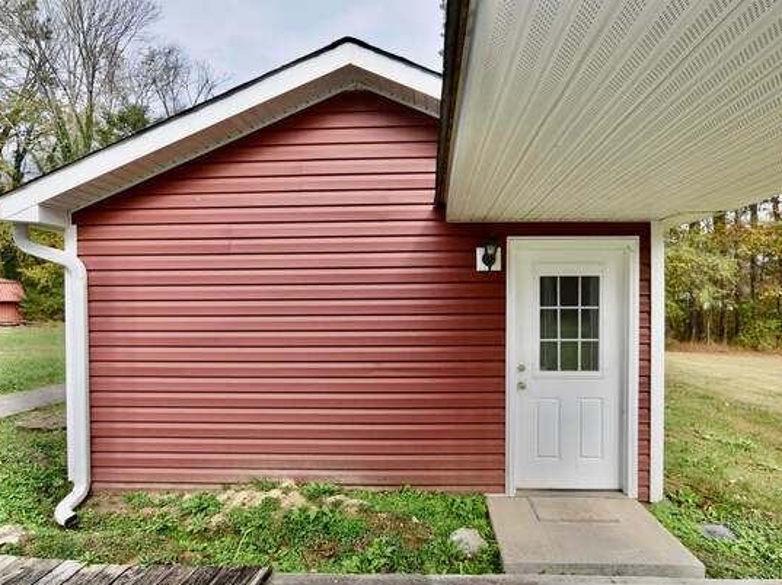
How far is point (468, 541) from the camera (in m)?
2.871
